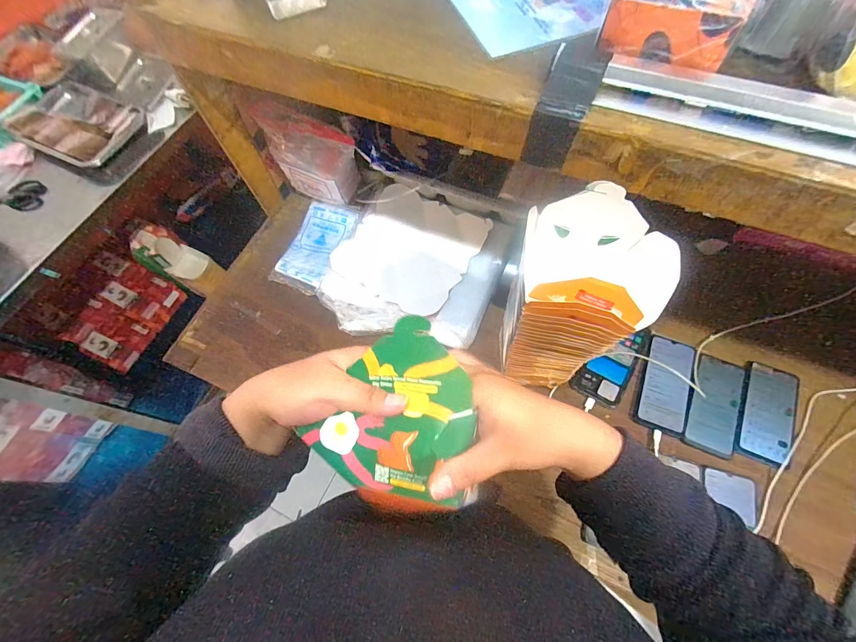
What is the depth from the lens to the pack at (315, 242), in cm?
77.6
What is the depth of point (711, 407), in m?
0.604
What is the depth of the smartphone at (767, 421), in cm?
60.1
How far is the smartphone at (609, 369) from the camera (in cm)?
65.5
